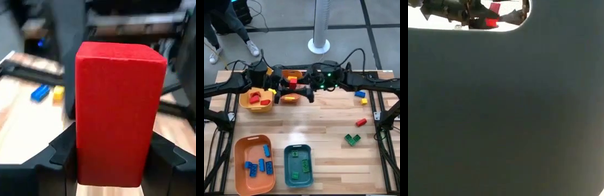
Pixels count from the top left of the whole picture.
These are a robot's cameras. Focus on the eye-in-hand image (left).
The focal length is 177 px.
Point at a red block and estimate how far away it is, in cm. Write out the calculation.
Position in the image: (119, 109)
Opposite edges: (75, 112), (155, 117)
Apparent span = √((155 - 75)² + (117 - 112)²) = 80 px
Actual span ≈ 3.1 cm
Depth = focal length × actual span / apparent span = 177 × 3.1 / 80 = 6.9 cm
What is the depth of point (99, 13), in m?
0.126
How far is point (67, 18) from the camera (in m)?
0.114
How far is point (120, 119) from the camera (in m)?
0.068
